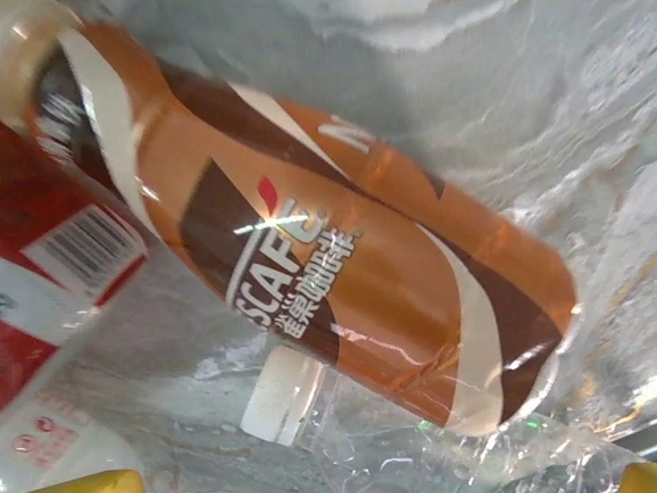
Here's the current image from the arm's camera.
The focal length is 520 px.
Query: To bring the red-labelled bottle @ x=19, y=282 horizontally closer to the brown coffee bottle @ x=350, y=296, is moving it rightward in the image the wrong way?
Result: no
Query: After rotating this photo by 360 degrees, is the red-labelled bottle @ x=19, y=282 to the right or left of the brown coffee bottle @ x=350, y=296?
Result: left
